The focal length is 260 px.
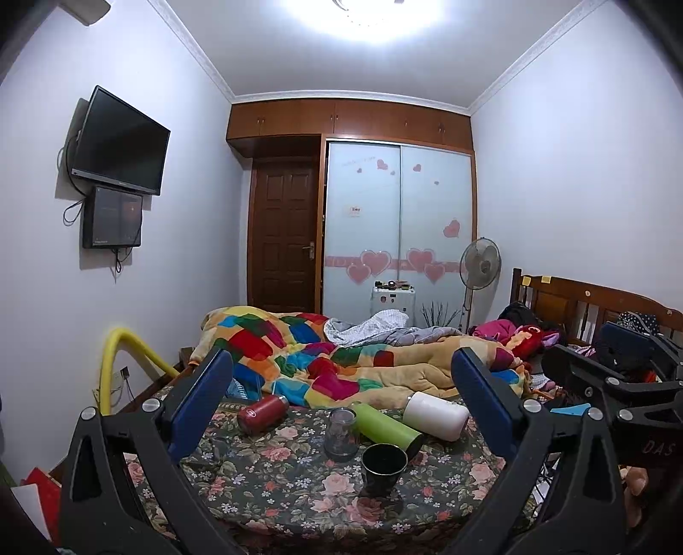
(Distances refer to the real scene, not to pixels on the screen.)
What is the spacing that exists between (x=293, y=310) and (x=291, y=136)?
6.309 feet

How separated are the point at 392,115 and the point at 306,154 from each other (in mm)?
1082

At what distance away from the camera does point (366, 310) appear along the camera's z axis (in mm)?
2442

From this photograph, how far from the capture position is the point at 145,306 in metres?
1.273

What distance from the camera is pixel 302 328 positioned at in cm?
125.8

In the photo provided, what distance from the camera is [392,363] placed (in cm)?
98.1

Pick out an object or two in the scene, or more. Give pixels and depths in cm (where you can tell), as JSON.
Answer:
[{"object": "green bottle", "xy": [386, 429], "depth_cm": 44.0}, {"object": "wall television", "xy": [120, 143]}, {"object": "white bottle", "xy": [436, 416], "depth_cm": 45.1}, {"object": "patchwork quilt", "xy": [307, 359], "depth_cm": 102.1}, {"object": "clear glass", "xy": [340, 433]}, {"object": "floral bedspread", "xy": [273, 491], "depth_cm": 32.2}]

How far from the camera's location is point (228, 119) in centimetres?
218.0

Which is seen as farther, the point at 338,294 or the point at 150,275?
the point at 338,294

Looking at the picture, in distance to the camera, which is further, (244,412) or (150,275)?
(150,275)

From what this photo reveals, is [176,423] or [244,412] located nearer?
[176,423]

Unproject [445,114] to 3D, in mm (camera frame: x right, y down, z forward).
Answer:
(1081, -1680, 2220)

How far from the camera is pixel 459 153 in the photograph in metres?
2.281

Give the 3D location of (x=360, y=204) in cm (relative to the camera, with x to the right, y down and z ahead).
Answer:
(16.9, -65.4, 236.0)

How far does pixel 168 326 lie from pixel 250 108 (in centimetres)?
220.8

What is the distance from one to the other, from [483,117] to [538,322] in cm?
197.0

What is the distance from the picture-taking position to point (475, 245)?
6.150ft

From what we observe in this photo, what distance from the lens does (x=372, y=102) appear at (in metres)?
2.209
